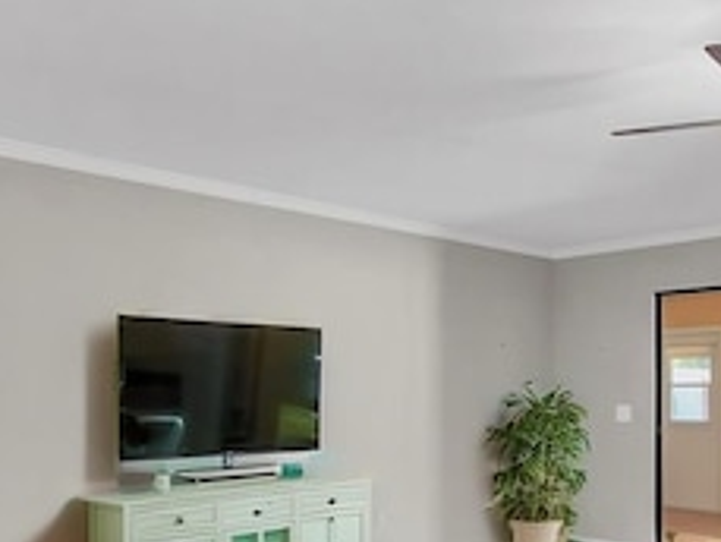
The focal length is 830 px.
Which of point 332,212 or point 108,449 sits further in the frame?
point 332,212

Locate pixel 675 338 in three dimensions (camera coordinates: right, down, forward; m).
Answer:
(3.43, 0.73, 8.52)

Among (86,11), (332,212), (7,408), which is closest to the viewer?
(86,11)

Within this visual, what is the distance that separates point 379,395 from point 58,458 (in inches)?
82.1

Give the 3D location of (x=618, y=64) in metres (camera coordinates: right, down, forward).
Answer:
(0.96, -0.73, 3.06)

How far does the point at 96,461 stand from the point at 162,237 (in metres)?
1.27

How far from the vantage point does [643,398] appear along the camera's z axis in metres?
6.11

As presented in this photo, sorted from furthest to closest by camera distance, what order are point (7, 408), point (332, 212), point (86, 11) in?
point (332, 212) → point (7, 408) → point (86, 11)

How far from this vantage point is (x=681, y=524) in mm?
7803

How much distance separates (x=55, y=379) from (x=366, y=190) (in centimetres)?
198

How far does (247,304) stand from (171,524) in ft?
4.67

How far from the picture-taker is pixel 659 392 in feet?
19.8

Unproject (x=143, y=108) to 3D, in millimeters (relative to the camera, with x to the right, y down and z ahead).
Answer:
(-862, -642, 3959)

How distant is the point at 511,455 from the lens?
632cm

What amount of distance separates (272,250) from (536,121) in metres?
2.17

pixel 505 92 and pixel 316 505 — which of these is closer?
pixel 505 92

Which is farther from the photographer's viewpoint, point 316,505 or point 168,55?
point 316,505

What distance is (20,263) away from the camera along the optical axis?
456 cm

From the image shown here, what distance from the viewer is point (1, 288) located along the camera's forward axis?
177 inches

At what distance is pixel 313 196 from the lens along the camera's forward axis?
17.7 feet

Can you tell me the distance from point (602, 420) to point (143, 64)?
4.40 metres

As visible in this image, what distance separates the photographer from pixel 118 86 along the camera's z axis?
3.71 metres

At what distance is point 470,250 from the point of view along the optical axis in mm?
6428
